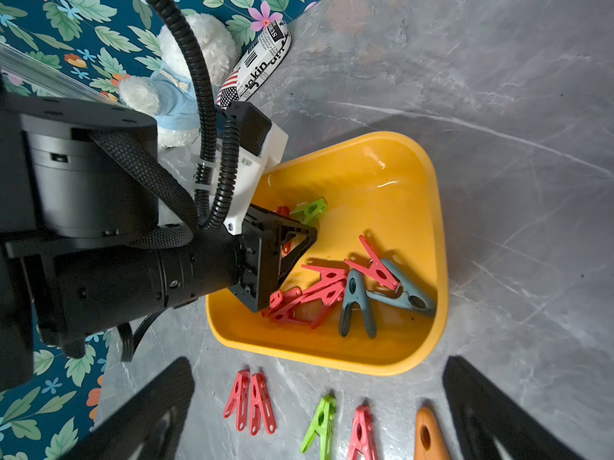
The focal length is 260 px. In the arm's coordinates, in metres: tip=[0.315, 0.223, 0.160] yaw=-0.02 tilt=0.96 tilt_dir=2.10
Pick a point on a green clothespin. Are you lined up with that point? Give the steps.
Green clothespin: pixel (322, 424)
Spot straight below the gripper: (402, 345)
Offset right in the picture ≈ -0.092 m
Offset up in the picture ≈ -0.071 m
Picture right, in the arm's axes = (cos(yaw), sin(yaw)) = (cos(-0.02), sin(-0.02)) = (1.000, -0.020)
Picture up, in the arm's axes = (-sin(yaw), cos(yaw)) = (0.020, 1.000)
Move = offset right × picture right + offset up × picture up = -0.092 × (1.000, -0.020) + (-0.071) × (0.020, 1.000) = (-0.093, -0.069) m
Goal = tip + move = (0.315, 0.223) + (-0.093, -0.069) = (0.222, 0.154) m
Distance to move = √((-0.093)² + (-0.069)²) = 0.116 m
Lined up (within 0.02 m)? 0.116 ≥ 0.02, so no
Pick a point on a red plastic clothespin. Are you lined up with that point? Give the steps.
Red plastic clothespin: pixel (260, 406)
Spot straight below the gripper: (402, 345)
Offset right in the picture ≈ -0.169 m
Offset up in the picture ≈ -0.071 m
Picture right, in the arm's axes = (cos(yaw), sin(yaw)) = (cos(-0.02), sin(-0.02)) = (1.000, -0.020)
Picture up, in the arm's axes = (-sin(yaw), cos(yaw)) = (0.020, 1.000)
Move = offset right × picture right + offset up × picture up = -0.169 × (1.000, -0.020) + (-0.071) × (0.020, 1.000) = (-0.170, -0.068) m
Goal = tip + move = (0.315, 0.223) + (-0.170, -0.068) = (0.145, 0.155) m
Distance to move = √((-0.170)² + (-0.068)²) = 0.183 m
Lined up (within 0.02 m)? 0.183 ≥ 0.02, so no
